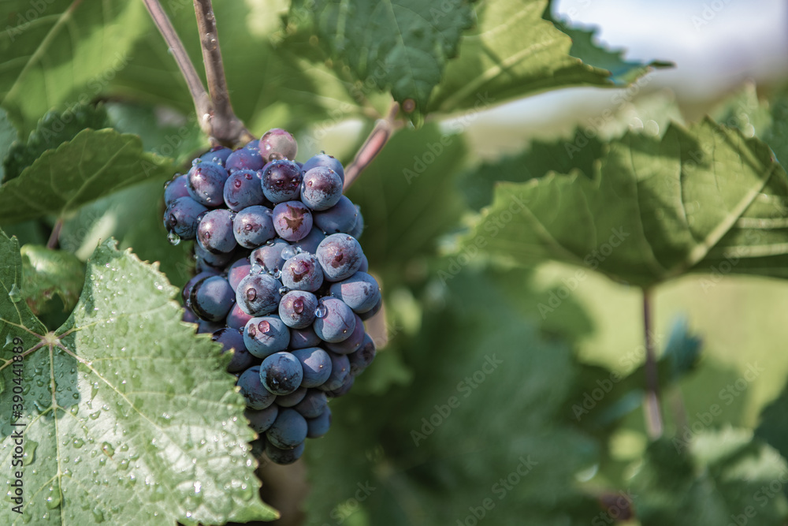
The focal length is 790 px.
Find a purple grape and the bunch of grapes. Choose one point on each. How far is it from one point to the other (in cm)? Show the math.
Purple grape: pixel (358, 292), depth ≈ 26.6 cm
Bunch of grapes: pixel (277, 280), depth ≈ 26.7 cm
Offset across the image ≈ 2.7 cm
Depth offset = 26.7 - 26.6 = 0.1 cm
Straight-line distance = √(offset across the image² + depth offset²) = √(2.7² + 0.1²) = 2.7 cm
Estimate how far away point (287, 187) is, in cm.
26.7
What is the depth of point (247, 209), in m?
0.268
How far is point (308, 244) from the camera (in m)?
0.270
